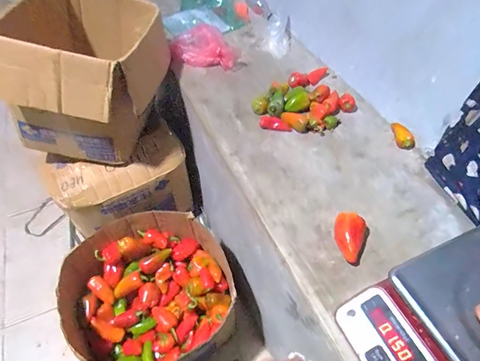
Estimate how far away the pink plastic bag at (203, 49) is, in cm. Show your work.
Edges: (169, 46), (236, 53)
True size ≈ 20.1 cm
Size in pixels = sqrt((236 - 169)^2 + (53 - 46)^2) = 67 px
Focal length ≈ 330 px
Distance from the camera = focal length * true size / size in pixels = 330 * 20.1 / 67 = 99.0 cm
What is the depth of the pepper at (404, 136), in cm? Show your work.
Edges: (398, 122), (406, 150)
True size ≈ 6.9 cm
Size in pixels = sqrt((406 - 398)^2 + (150 - 122)^2) = 29 px
Distance from the camera = focal length * true size / size in pixels = 330 * 6.9 / 29 = 78.5 cm
